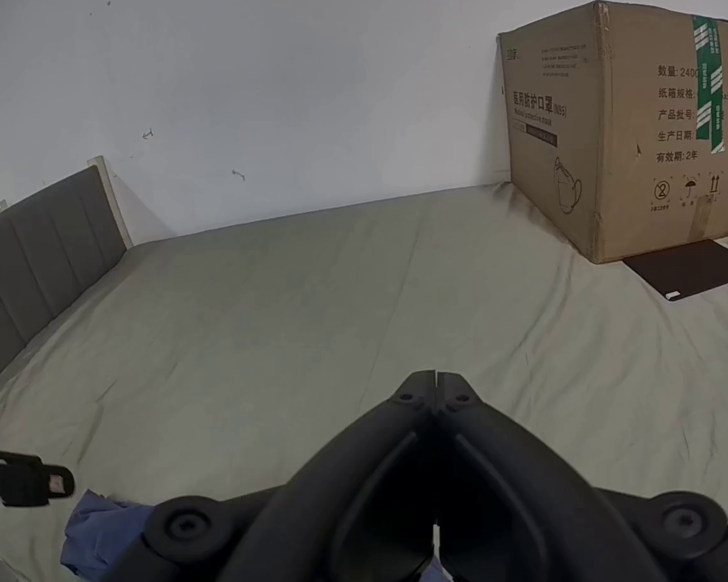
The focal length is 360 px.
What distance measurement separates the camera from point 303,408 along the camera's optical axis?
19.20 inches

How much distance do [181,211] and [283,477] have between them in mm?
1161

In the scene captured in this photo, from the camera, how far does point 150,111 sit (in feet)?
3.479

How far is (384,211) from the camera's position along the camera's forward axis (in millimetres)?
1066

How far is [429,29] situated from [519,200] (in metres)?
0.601

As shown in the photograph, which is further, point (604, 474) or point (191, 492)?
point (191, 492)

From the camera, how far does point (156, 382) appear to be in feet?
1.907

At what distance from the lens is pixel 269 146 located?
111.6 centimetres

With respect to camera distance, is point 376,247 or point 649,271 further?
point 376,247

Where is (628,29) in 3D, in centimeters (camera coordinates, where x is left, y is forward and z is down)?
(-42.0, 36.1, -41.6)

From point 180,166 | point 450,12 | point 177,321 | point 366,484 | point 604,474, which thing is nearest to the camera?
point 366,484

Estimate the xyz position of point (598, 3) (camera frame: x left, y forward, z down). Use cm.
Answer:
(-35.8, 35.3, -44.8)

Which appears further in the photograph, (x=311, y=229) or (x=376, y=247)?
(x=311, y=229)

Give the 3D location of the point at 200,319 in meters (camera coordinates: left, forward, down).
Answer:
(0.348, 0.733, 0.069)

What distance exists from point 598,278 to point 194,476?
715 millimetres

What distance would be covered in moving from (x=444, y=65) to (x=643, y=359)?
0.982 metres

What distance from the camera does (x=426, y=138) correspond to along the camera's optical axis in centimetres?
107.3

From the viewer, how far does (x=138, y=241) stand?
1339 millimetres

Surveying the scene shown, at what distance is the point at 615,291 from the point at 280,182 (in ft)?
3.436

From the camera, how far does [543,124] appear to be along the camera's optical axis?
71.9 cm

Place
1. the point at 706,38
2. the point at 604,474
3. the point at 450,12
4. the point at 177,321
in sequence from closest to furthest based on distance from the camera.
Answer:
the point at 604,474
the point at 706,38
the point at 177,321
the point at 450,12

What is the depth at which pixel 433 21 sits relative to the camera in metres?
0.862

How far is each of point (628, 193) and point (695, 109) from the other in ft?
0.741
